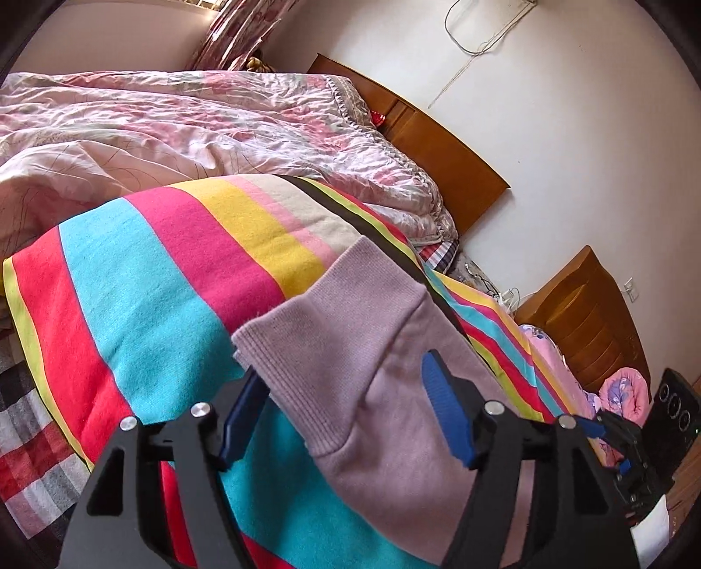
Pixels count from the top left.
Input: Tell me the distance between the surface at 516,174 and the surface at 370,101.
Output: 98.2 cm
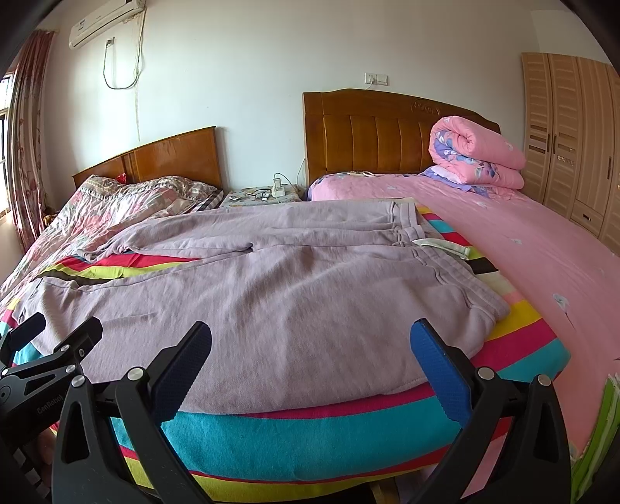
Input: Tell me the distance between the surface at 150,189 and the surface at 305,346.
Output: 157.1 cm
